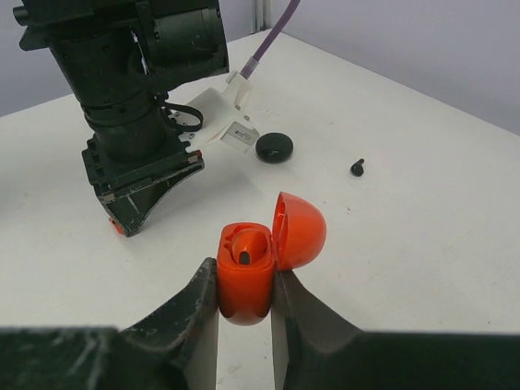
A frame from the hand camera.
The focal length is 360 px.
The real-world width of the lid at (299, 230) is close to 1.9 cm.
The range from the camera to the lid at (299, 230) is 11.8 cm.
